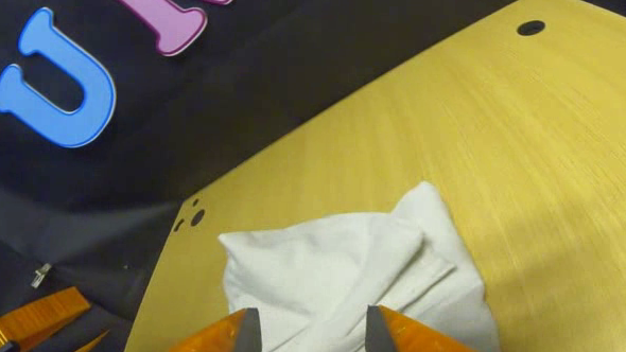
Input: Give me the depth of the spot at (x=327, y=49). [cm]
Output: 61.2 centimetres
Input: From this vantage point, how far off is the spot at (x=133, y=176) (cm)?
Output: 79.9 centimetres
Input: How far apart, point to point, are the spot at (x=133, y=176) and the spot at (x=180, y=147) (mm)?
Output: 179 millimetres
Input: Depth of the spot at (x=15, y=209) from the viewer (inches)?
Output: 27.4 inches
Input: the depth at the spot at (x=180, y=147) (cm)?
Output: 75.8 centimetres
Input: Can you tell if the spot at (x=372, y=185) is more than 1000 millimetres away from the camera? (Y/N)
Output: N
